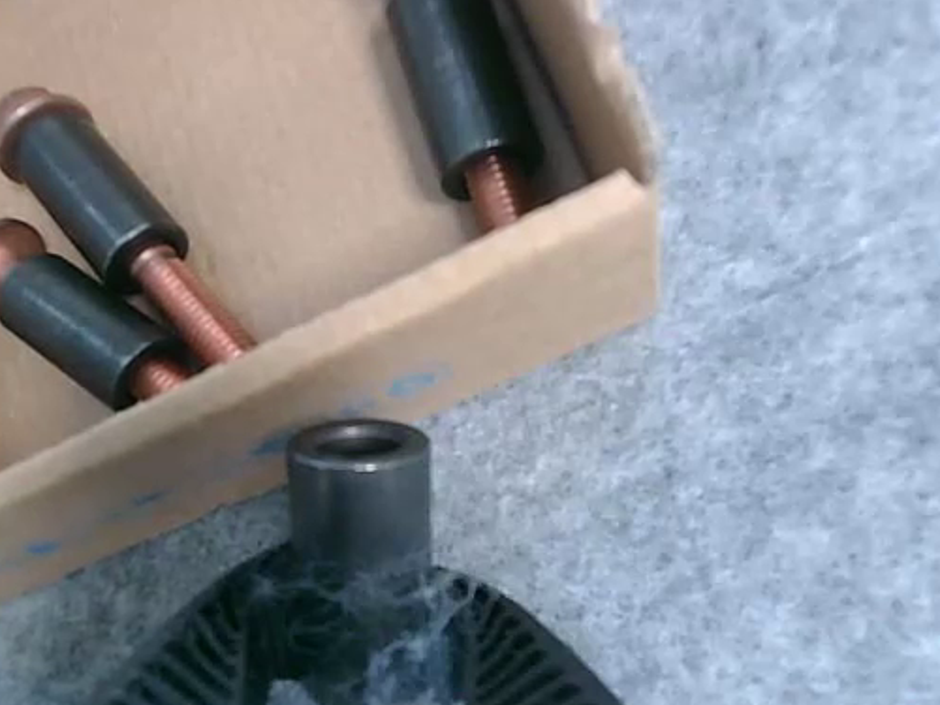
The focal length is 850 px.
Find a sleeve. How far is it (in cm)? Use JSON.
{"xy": [358, 493], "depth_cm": 10.5}
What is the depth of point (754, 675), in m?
0.128
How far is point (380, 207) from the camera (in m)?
0.155
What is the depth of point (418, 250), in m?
0.152
